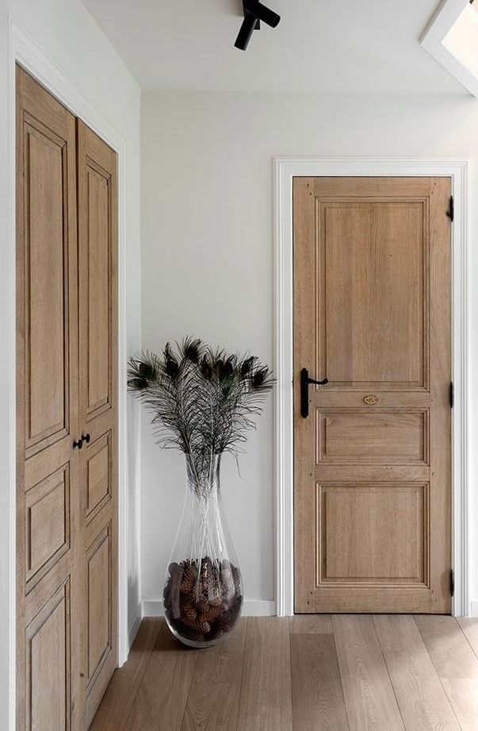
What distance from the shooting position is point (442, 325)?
11.1 ft

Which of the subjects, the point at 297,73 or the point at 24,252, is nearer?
the point at 24,252

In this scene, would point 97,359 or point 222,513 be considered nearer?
point 97,359

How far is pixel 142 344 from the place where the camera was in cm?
340

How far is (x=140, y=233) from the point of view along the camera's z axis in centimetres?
336

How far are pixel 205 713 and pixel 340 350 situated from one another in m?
1.70

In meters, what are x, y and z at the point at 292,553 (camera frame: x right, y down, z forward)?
(0.26, 0.92, 3.42)

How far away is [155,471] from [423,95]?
222 cm

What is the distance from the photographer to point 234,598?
307 cm

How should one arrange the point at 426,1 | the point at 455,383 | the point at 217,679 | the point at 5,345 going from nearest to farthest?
the point at 5,345 → the point at 426,1 → the point at 217,679 → the point at 455,383

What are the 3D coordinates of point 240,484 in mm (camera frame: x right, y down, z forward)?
(8, 583, 3426)

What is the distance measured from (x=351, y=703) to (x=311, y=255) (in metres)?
1.94

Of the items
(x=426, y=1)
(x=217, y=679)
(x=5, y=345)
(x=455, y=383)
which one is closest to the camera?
(x=5, y=345)

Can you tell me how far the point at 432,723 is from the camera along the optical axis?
2.50 metres

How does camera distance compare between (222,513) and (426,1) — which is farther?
(222,513)

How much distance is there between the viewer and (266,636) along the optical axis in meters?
3.20

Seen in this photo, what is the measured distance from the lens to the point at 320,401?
3406mm

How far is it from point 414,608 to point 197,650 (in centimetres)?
110

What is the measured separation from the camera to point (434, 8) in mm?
2443

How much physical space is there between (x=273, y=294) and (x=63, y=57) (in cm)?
154

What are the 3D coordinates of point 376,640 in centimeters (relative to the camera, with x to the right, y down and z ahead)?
(62, 124, 314)

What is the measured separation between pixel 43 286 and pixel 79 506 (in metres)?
0.79

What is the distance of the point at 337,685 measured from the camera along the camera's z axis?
2.76 m
